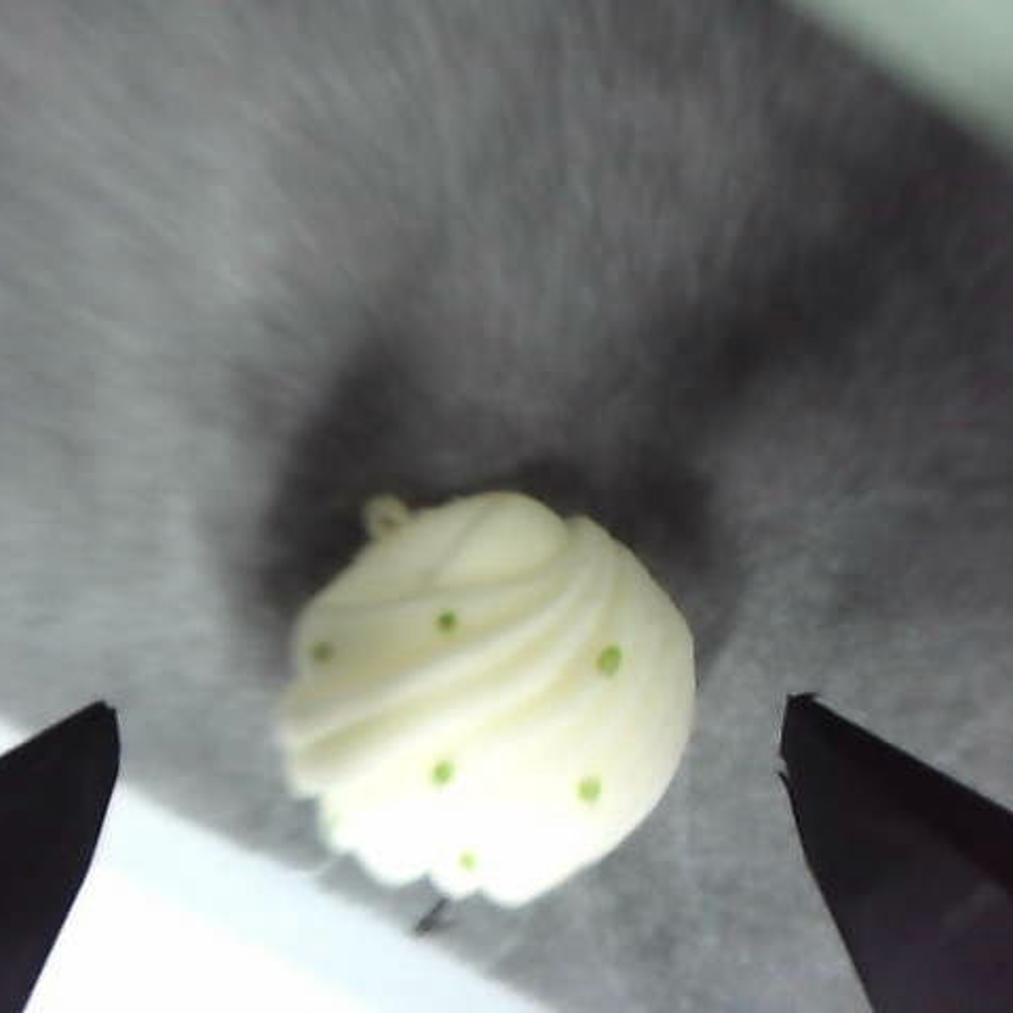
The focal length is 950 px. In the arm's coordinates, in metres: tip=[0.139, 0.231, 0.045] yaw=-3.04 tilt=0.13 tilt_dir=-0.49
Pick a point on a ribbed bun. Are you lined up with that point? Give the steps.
Ribbed bun: at (486, 693)
Going straight down, the gripper lands at: (457, 732)
Offset right in the image ~ 0.004 m
Offset up in the image ~ 0.007 m
Image right, in the arm's axes = (cos(yaw), sin(yaw)) = (cos(-3.04), sin(-3.04)) = (-0.995, -0.101)
Image up, in the arm's axes = (-sin(yaw), cos(yaw)) = (0.101, -0.995)
Move = offset right * image right + offset up * image up = 0.004 * (-0.995, -0.101) + 0.007 * (0.101, -0.995) = (-0.003, -0.007) m
Goal = tip + move = (0.139, 0.231) + (-0.003, -0.007) = (0.136, 0.224) m
Distance to move = sqrt((-0.003)**2 + (-0.007)**2) = 0.008 m
Lined up (within 0.02 m)? 0.008 < 0.02, so yes
